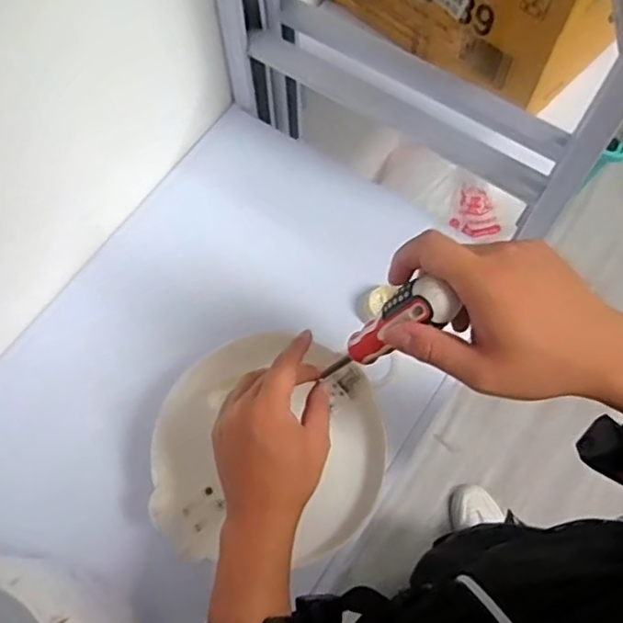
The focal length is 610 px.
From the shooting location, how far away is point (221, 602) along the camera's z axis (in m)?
0.434

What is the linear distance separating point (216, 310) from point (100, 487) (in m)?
0.238

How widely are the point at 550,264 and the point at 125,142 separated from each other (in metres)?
0.509

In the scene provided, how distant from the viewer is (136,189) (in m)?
0.721

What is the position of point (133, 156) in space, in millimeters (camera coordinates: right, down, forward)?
(-204, -178, 705)

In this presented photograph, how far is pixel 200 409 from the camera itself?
0.570 metres

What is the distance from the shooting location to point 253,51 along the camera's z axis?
0.687m

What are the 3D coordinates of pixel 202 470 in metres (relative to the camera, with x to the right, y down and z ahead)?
(-0.099, 0.145, 0.560)

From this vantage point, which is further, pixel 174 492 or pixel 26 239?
pixel 26 239

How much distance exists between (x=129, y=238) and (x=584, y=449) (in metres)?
0.531

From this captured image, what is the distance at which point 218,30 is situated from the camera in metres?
0.668

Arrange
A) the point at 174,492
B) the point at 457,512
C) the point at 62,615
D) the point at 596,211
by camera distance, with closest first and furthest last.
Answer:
the point at 62,615
the point at 174,492
the point at 457,512
the point at 596,211

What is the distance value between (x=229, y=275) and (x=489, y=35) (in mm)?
391

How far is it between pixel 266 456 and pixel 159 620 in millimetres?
201

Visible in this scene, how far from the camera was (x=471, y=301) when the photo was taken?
0.348 metres

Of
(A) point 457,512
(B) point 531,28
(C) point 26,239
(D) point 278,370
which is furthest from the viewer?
(A) point 457,512

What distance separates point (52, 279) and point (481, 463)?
117.7 centimetres

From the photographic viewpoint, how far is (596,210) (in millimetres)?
1731

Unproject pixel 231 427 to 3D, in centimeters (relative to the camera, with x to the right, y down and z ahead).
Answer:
(-6.1, 8.9, 47.0)

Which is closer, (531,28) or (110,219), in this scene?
(531,28)

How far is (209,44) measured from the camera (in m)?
0.674

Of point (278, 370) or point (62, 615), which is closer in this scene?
point (62, 615)

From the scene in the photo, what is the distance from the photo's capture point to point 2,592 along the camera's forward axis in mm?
374
